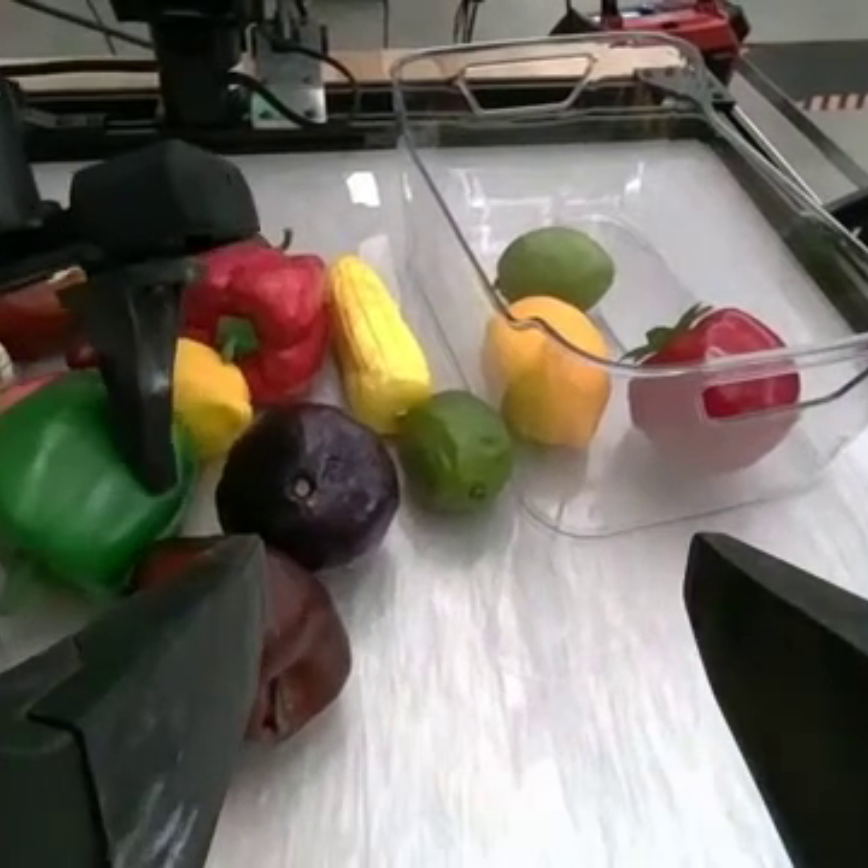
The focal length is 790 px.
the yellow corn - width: 3.5 cm
